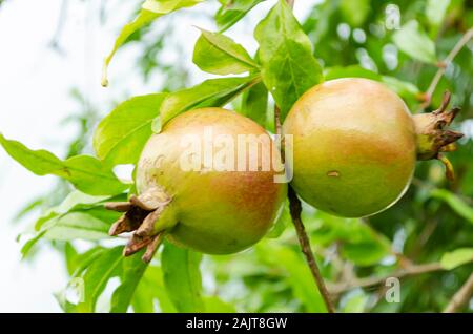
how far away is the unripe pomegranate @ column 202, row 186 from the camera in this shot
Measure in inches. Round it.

21 inches

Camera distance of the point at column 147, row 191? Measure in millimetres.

545 millimetres

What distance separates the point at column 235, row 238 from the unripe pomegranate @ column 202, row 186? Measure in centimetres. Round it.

3 centimetres

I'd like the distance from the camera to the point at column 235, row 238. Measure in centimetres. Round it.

55 centimetres

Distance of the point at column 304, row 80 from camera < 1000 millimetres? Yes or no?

yes

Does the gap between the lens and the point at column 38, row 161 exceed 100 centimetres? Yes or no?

no

